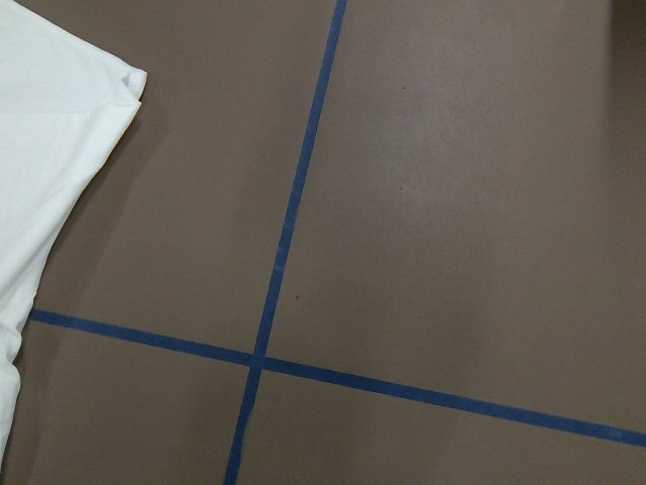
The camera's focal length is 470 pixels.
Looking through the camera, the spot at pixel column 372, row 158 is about 0.416 m away.
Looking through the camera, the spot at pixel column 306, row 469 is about 0.357 m away.
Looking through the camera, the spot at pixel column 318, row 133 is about 0.424 m away.
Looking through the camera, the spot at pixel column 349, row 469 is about 0.355 m away.
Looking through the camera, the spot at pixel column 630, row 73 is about 0.423 m away.
